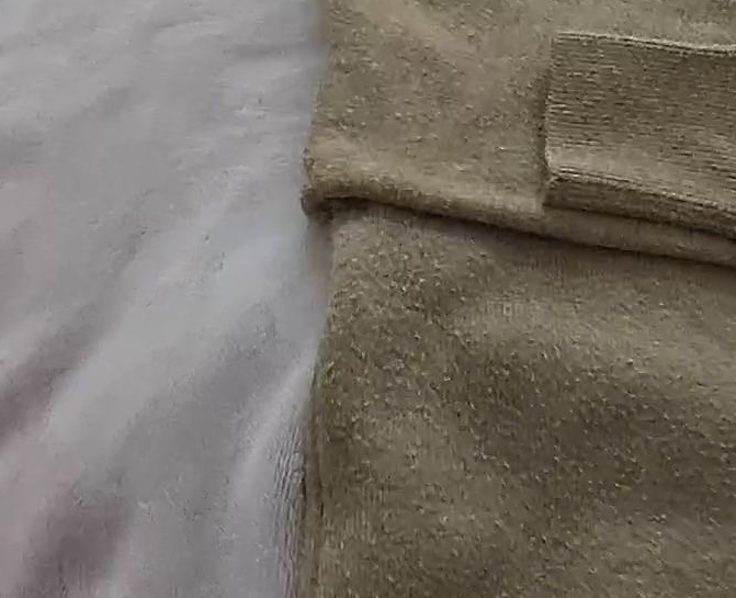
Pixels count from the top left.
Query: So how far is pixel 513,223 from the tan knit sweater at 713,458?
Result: About 9.6 centimetres.
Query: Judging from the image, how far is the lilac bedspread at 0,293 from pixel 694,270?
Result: About 25.0 centimetres.
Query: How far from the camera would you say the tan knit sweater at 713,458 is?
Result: About 17.7 centimetres.
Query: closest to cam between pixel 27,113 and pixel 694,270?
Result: Pixel 694,270.
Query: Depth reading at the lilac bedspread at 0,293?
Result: About 23.6 centimetres.
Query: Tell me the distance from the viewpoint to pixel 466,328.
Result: About 20.1 centimetres.
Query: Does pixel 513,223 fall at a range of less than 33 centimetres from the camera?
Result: Yes.
